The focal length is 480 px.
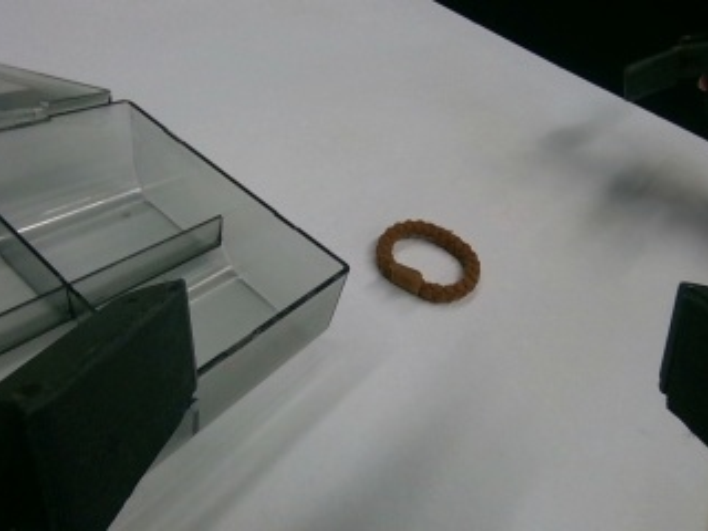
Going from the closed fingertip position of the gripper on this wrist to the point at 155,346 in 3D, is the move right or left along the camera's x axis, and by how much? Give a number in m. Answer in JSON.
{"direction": "left", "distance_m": 0.048}

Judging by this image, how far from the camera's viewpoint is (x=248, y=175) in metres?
0.265

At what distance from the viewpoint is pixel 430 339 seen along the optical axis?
213 mm

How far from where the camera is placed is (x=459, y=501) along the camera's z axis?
16.4 centimetres

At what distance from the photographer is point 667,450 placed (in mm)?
197

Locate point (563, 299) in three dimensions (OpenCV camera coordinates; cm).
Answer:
(11.3, 1.9, 25.2)

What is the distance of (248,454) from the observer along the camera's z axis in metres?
0.161

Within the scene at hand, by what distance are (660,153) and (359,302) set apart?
1.243 feet

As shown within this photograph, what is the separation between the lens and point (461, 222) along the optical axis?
0.280 meters

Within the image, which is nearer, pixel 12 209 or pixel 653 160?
pixel 12 209

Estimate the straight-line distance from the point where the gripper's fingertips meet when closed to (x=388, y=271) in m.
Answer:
0.116

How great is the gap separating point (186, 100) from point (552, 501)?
0.948ft

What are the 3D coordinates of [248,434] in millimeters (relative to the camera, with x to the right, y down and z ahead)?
(-35, 58, 166)

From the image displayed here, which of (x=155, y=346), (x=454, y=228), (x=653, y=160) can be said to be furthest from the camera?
(x=653, y=160)

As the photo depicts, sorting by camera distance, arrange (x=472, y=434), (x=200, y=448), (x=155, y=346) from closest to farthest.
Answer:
1. (x=155, y=346)
2. (x=200, y=448)
3. (x=472, y=434)

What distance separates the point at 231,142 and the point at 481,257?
0.517 feet

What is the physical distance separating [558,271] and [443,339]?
99 mm

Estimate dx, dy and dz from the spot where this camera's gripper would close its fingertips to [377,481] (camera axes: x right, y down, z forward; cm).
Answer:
(-0.9, 6.6, 5.1)

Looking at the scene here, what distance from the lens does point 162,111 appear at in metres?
0.289

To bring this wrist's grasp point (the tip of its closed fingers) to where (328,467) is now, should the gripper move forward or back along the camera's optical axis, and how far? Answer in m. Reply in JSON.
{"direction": "forward", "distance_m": 0.051}

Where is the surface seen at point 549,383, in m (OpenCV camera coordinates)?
(0.088, 0.053, 0.209)

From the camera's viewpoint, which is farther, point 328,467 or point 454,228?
point 454,228

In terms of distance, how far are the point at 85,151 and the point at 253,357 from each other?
0.395ft

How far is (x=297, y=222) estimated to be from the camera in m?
0.247

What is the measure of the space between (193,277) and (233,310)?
0.021 meters

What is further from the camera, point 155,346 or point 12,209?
point 12,209

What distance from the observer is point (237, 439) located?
0.164 m
